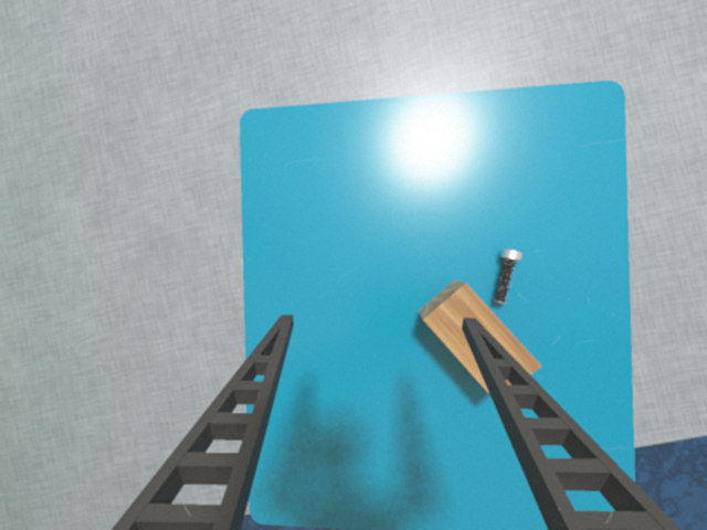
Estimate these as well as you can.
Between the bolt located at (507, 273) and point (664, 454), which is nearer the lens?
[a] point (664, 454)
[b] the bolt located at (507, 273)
[b]
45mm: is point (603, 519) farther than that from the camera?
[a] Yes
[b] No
[a]
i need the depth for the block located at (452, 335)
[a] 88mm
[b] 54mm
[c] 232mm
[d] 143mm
[c]
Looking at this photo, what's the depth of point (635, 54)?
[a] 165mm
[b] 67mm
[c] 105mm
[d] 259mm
[d]
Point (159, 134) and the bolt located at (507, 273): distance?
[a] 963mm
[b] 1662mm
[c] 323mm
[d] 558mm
[c]
